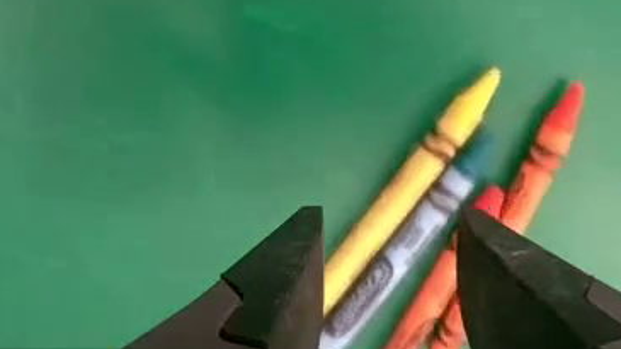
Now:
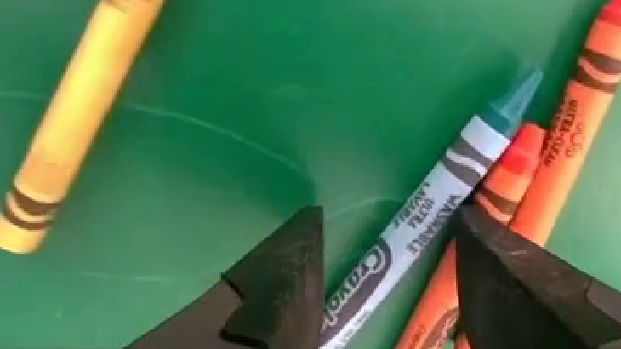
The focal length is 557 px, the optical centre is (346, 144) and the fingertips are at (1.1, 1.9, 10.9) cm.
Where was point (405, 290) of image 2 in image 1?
[398, 299]
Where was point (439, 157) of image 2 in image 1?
[425, 194]
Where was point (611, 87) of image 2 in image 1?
[551, 172]
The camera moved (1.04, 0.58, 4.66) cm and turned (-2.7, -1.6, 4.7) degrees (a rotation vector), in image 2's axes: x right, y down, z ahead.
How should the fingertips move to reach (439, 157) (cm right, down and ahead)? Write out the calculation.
In image 1: (425, 194)
Lens distortion: small
Corrected for the turn = (425, 194) rotated by (2.7, 1.6, -4.7) degrees = (443, 161)
Shift in x = 443 - 439 = 4 px, too small to triangulate
Depth by eye ≈ 11.3 cm
Right of the camera = (x - centre x) · depth / focal length = (439 - 346) · 11.3 / 557 = 1.9 cm
Down from the camera = (y - centre y) · depth / focal length = (157 - 144) · 11.3 / 557 = 0.3 cm
From the fingertips = (right, down, depth) - fingertips = (1.9, 0.3, 11.3) - (1.1, 1.9, 10.9) = (0.8, -1.6, 0.4) cm
Between the fingers? maybe
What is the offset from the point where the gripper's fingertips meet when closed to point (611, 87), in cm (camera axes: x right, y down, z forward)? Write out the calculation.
In image 1: (551, 172)
Lens distortion: small
Corrected for the turn = (551, 172) rotated by (2.7, 1.6, -4.7) degrees = (569, 128)
Shift in x = 569 - 611 = -42 px
Pixels from centre = 569 - 346 = 223 px
Depth = (focal length · move right - pixels from centre · move ahead) / shift = (557 · 1.04 - 223 · 4.66) / (-42) = (579.28 - 1039.18) / (-42) = -459.9 / (-42) = 10.9 cm
Right of the camera = (x - centre x) · depth / focal length = (611 - 346) · 10.9 / 557 = 5.2 cm
Down from the camera = (y - centre y) · depth / focal length = (87 - 144) · 10.9 / 557 = -1.1 cm
From the fingertips = (right, down, depth) - fingertips = (5.2, -1.1, 10.9) - (1.1, 1.9, 10.9) = (4.1, -3.0, 0.0) cm
Between the fingers? no
